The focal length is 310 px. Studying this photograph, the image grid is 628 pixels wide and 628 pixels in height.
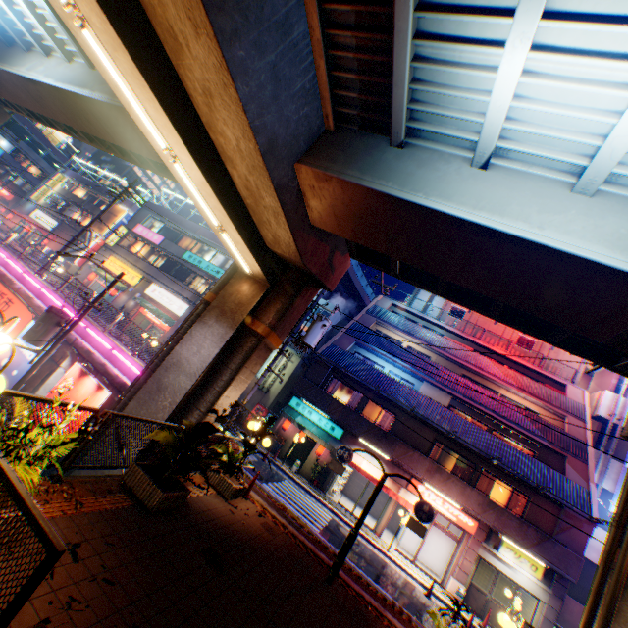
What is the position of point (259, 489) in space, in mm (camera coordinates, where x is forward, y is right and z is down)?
(12648, -2194, 7055)

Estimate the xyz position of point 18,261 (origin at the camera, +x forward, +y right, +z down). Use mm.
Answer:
(19359, -18240, -3237)

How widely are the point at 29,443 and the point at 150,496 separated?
3151mm

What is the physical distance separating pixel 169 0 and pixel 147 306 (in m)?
27.7

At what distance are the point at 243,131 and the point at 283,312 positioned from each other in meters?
6.26

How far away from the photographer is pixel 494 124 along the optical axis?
5312 mm

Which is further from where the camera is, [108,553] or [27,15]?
[27,15]

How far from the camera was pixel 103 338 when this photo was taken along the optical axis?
611 inches

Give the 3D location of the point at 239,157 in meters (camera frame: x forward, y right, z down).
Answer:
(6.75, -1.59, -3.36)

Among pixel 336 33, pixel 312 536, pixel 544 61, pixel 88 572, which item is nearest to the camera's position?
pixel 88 572

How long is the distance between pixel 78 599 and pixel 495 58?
9.38 metres

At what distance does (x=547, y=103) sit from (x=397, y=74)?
2.45m

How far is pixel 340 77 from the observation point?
649cm

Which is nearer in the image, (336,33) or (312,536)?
(336,33)

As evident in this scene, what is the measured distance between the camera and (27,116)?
2311 centimetres

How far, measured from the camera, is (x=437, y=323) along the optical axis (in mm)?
28703

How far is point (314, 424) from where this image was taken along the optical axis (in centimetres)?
2194

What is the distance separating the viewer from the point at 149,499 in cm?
623

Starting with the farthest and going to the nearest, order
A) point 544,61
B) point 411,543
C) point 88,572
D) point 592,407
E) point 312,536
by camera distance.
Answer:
1. point 592,407
2. point 411,543
3. point 312,536
4. point 544,61
5. point 88,572

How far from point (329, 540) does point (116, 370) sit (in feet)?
38.9

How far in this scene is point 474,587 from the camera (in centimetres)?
1686

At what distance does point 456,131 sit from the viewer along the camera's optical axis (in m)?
6.11
